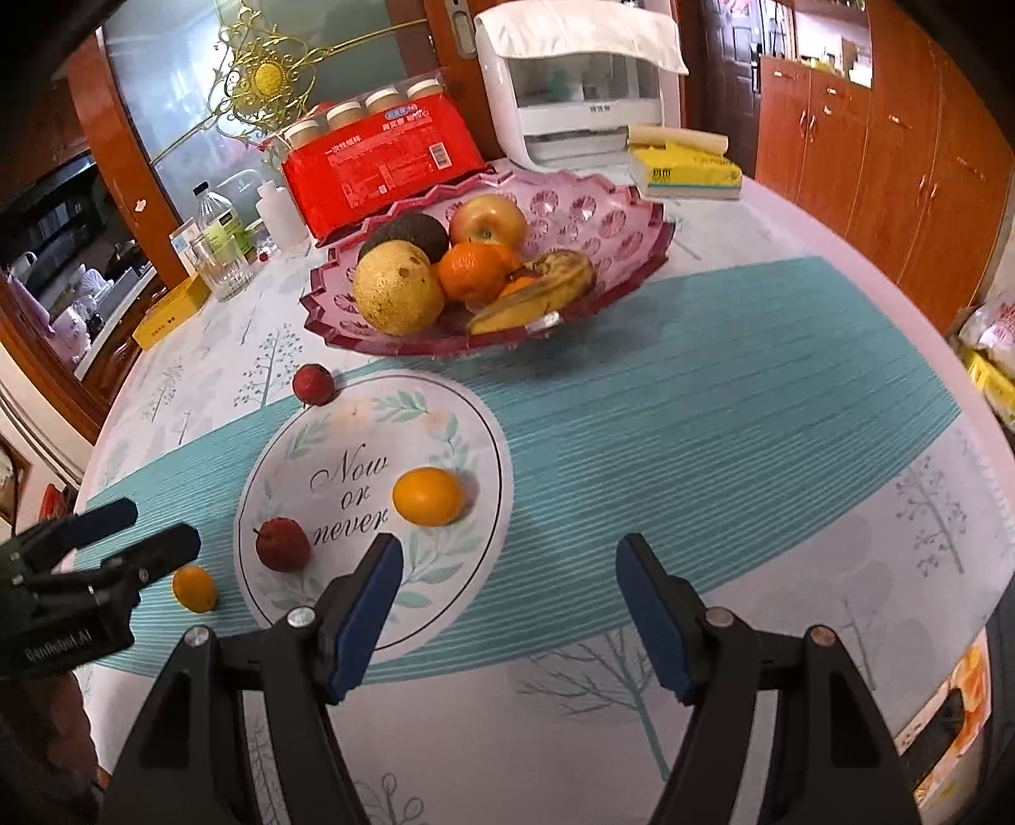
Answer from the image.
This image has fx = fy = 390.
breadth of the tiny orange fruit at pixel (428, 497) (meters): 0.04
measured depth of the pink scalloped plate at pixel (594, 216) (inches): 11
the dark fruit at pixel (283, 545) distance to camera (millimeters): 187
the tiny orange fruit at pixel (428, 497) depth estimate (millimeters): 184
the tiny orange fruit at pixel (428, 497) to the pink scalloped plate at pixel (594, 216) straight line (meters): 0.27
